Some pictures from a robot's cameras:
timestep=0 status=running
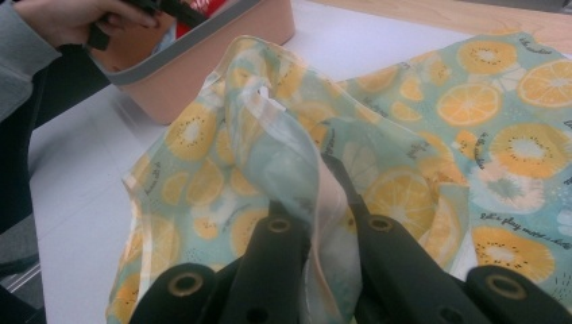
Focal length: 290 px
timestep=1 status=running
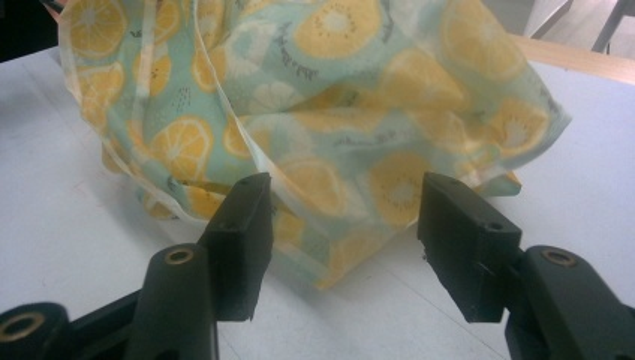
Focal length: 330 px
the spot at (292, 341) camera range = 18cm
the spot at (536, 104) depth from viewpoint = 18cm
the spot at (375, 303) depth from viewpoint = 19cm
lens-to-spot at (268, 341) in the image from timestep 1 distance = 18cm
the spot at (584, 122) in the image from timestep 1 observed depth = 27cm
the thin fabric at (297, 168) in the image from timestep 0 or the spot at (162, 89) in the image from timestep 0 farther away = the spot at (162, 89) in the image from timestep 0
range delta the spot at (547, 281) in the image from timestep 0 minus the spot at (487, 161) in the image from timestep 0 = -6cm
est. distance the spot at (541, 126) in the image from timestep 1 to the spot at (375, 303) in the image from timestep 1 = 13cm
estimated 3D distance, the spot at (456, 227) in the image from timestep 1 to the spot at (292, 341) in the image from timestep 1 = 13cm
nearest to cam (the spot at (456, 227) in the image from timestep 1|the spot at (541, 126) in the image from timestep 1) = the spot at (456, 227) in the image from timestep 1
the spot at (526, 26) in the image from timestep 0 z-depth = 33cm
